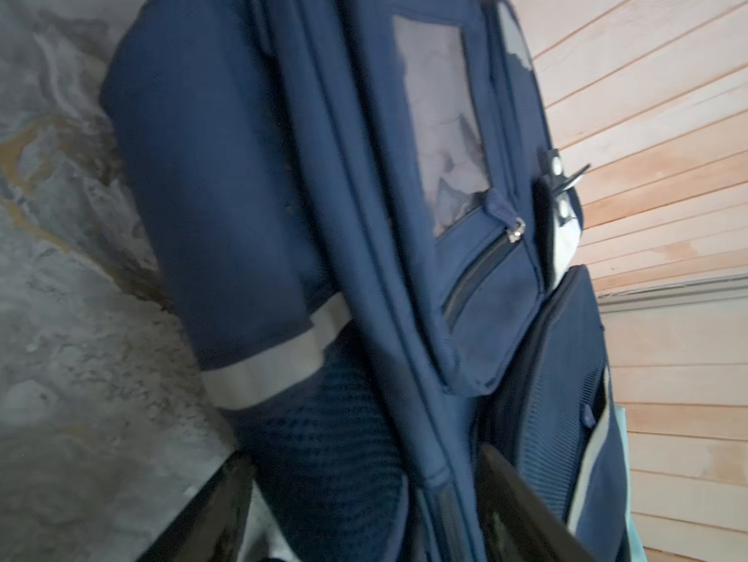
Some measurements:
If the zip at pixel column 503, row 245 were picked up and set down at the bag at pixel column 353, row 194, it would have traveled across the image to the left.
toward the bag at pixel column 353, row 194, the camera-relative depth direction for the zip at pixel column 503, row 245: closer
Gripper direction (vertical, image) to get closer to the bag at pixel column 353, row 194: up.
